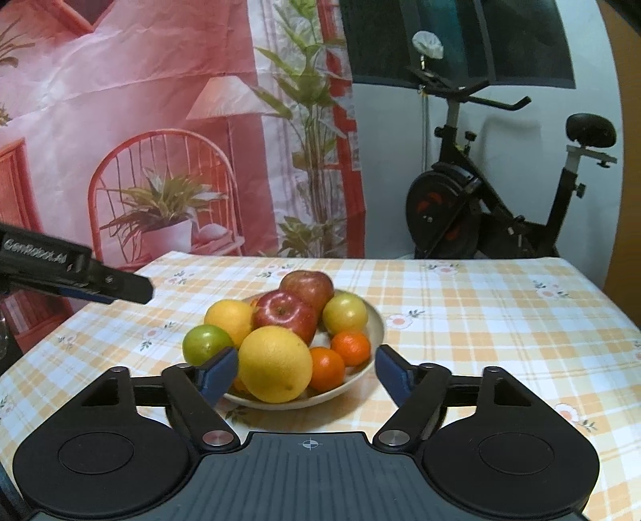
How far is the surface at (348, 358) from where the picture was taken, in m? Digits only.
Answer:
0.260
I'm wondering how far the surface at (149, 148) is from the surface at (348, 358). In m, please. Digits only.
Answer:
0.677
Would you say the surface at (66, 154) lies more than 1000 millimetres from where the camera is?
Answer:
Nope.
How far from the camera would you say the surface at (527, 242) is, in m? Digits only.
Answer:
0.879
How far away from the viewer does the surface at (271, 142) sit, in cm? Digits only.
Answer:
81.1
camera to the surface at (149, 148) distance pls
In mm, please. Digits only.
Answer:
611
